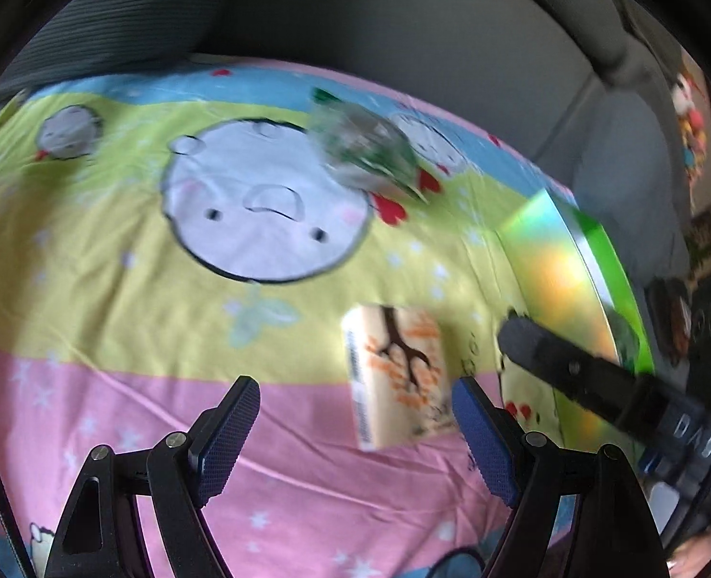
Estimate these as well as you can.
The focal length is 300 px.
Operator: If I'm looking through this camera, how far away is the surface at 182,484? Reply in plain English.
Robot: Its depth is about 50 millimetres.
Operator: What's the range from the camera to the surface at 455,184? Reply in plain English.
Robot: Maybe 290 millimetres.
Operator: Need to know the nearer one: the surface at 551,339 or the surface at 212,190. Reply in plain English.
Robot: The surface at 551,339 is nearer.
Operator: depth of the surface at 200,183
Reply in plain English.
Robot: Roughly 170 millimetres from the viewpoint.
